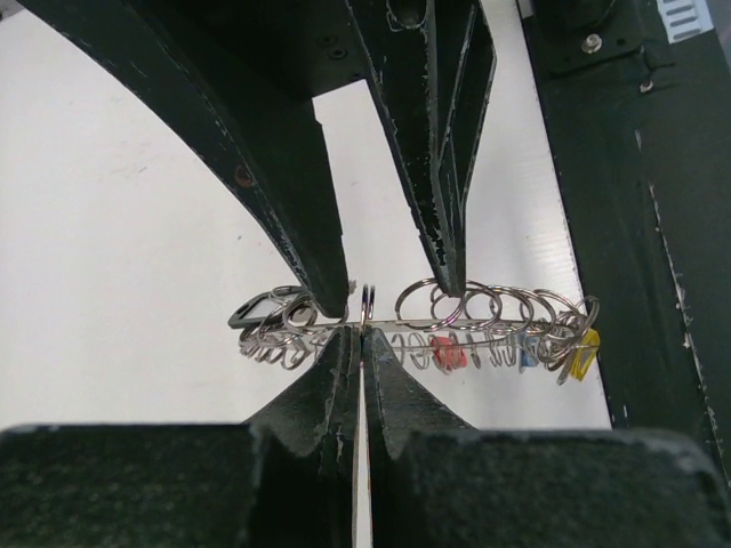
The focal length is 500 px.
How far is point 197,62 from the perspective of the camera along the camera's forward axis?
12.0 centimetres

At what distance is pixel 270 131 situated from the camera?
0.478 ft

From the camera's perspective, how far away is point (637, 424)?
13.56 inches

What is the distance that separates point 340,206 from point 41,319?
1.264 feet

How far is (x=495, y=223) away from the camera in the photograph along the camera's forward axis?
39.9cm

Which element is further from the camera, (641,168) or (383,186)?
(383,186)

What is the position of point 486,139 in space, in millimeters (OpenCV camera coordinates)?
(100, -111, 411)

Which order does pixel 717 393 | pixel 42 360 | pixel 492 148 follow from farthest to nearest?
pixel 42 360
pixel 492 148
pixel 717 393

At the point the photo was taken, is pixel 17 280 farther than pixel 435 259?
Yes

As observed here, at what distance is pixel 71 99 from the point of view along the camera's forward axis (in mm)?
599

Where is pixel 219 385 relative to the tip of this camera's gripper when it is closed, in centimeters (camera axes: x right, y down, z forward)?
(-13.8, 8.6, 32.2)

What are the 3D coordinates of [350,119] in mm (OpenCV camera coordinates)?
(-14, -142, 458)

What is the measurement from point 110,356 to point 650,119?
54.7 centimetres

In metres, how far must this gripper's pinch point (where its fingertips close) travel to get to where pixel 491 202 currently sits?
0.284

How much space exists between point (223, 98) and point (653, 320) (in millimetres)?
338

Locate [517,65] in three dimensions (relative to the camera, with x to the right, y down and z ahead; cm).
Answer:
(12.7, -17.3, 41.0)

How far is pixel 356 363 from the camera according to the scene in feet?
0.373

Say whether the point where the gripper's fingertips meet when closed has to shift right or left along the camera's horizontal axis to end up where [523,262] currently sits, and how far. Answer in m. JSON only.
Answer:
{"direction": "right", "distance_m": 0.124}

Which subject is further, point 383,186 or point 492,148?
point 383,186

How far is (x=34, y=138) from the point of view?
613 millimetres

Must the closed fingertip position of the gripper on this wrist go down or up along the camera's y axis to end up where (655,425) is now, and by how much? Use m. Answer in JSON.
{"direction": "down", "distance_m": 0.086}

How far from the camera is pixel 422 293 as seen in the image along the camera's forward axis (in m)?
0.413

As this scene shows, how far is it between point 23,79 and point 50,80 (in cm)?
5.3

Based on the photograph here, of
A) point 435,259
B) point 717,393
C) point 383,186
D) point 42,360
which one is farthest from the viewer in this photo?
point 42,360

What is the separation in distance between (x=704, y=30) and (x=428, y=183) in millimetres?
363

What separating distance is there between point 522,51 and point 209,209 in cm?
32.4

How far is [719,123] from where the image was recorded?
351 mm
